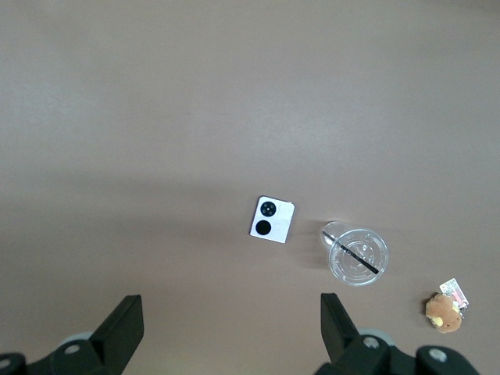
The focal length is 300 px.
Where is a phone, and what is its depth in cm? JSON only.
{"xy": [273, 215], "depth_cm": 61.5}
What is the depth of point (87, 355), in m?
0.100
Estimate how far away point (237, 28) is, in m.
0.578
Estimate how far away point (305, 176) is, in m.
0.613
